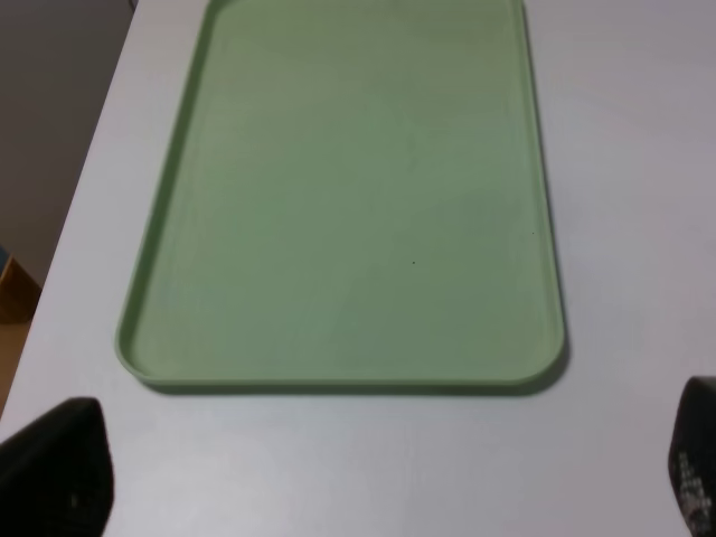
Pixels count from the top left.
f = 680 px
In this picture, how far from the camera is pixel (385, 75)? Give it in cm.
That's 52.9 cm.
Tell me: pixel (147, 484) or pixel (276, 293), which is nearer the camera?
Pixel (147, 484), it seems.
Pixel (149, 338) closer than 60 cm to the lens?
yes
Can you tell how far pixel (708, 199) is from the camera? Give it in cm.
Close to 43.6 cm.
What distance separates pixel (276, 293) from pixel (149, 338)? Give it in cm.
Roughly 8.1 cm in a straight line.
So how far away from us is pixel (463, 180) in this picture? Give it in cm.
Maybe 46.1 cm.
